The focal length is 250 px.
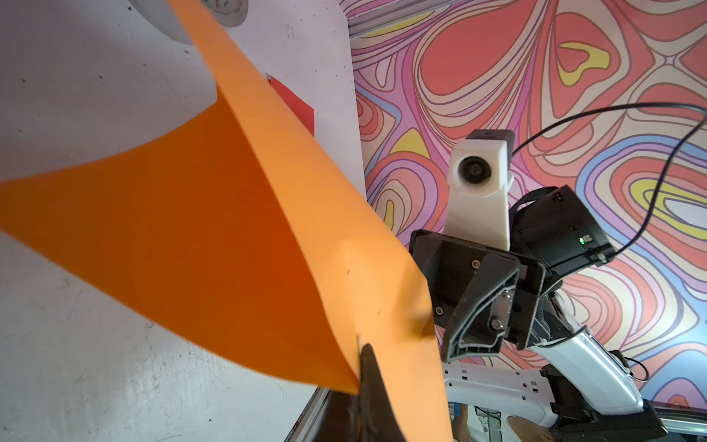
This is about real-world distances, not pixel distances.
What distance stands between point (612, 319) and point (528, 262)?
677mm

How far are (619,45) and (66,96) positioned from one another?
2.943ft

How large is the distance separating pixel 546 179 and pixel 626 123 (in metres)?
0.183

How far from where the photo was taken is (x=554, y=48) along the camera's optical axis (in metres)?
0.578

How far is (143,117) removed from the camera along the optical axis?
0.606 feet

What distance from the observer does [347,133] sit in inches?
23.15

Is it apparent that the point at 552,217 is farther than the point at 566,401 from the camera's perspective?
No

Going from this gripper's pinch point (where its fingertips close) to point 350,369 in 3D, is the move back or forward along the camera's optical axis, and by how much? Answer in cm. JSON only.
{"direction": "back", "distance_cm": 1.9}

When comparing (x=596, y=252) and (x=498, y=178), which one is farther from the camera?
(x=596, y=252)

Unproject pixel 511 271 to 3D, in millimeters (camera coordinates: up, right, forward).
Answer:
(-34, 105, 166)

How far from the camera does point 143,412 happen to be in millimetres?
171

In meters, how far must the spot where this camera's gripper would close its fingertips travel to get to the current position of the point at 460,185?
0.145

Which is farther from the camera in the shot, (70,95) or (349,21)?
(349,21)

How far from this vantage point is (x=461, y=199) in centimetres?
19.8

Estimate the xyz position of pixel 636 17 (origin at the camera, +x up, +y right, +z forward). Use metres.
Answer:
(0.401, 0.605, 0.526)

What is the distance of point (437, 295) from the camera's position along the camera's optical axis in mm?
211

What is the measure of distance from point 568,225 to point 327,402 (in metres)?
0.251

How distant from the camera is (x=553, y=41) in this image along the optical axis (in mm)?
578

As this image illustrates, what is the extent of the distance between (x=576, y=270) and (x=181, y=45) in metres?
0.413

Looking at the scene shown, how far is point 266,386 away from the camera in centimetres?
28.1

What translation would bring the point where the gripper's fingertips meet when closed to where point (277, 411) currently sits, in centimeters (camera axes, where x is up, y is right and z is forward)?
(-16.8, -9.3, 20.1)

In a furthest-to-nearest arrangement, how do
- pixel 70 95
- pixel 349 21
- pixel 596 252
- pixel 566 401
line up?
pixel 349 21
pixel 566 401
pixel 596 252
pixel 70 95

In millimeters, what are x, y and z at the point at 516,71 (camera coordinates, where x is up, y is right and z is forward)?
(337, 400, 608)

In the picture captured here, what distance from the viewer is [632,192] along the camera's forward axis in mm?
558

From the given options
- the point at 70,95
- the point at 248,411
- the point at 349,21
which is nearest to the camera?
the point at 70,95

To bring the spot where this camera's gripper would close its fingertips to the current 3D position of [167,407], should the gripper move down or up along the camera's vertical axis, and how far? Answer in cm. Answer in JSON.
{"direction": "down", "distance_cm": 8.4}

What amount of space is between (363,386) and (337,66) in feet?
2.024
